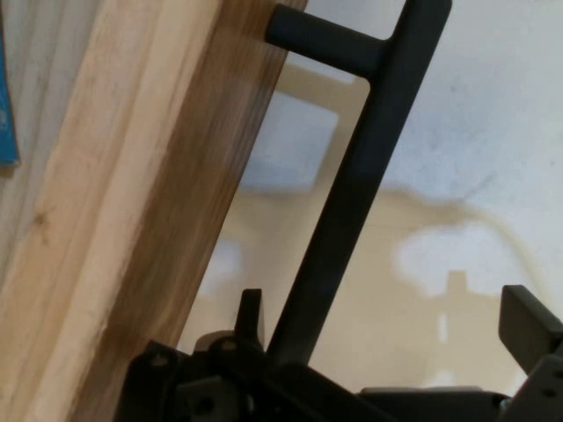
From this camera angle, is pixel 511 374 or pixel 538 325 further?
pixel 511 374

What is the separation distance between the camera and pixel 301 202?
0.251 metres

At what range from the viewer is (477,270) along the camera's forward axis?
24.0cm

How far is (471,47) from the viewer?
0.241m

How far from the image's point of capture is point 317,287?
17.0 centimetres

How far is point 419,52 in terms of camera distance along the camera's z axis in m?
0.158

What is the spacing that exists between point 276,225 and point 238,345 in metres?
0.129

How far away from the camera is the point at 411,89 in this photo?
160 mm

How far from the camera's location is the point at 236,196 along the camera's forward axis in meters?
0.255

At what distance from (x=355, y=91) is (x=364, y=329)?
0.362ft

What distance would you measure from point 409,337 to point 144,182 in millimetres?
170

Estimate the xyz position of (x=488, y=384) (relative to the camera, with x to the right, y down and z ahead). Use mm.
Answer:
(92, 78, 239)

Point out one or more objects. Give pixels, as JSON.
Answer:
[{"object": "handle", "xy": [352, 202]}]

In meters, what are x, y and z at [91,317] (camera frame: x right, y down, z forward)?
(-0.041, 0.023, 0.116)

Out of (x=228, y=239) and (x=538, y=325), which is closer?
(x=538, y=325)

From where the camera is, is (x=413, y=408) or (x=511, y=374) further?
(x=511, y=374)

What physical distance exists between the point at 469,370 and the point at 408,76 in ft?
0.477

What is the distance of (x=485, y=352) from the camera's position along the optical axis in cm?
23.9
